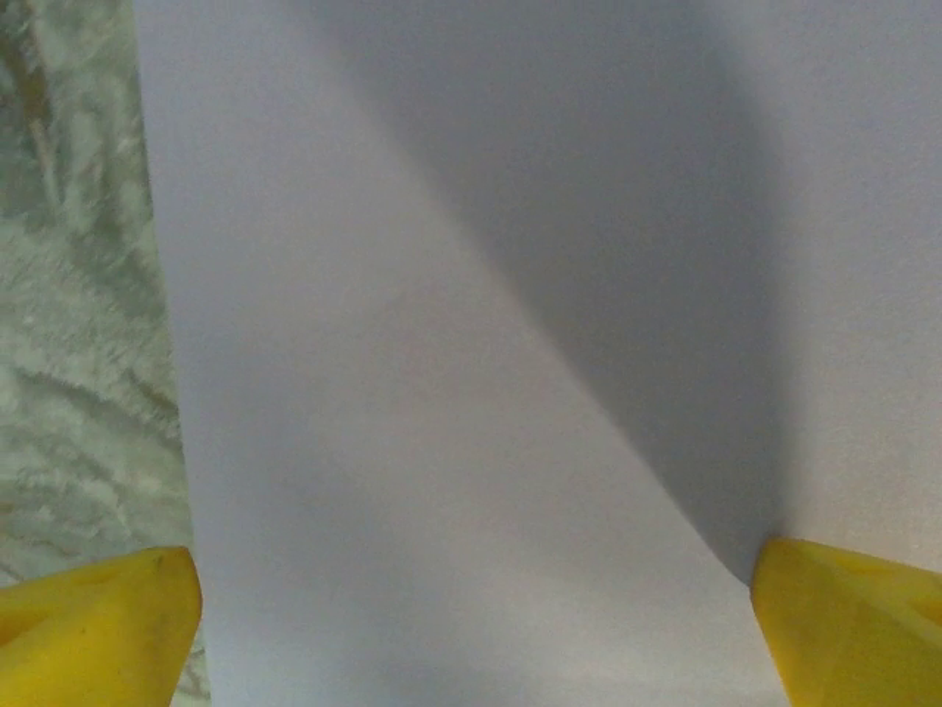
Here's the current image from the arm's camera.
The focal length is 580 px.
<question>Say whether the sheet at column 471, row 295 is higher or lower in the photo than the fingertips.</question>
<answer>The sheet at column 471, row 295 is higher in the photo.</answer>
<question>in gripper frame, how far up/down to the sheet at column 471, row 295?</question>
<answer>Go 1.5 in up.</answer>
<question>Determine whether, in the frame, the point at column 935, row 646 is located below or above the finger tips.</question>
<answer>The point at column 935, row 646 appears below the finger tips in the frame.</answer>
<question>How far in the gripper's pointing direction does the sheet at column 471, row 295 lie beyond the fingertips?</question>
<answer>The sheet at column 471, row 295 is 1.0 in ahead.</answer>
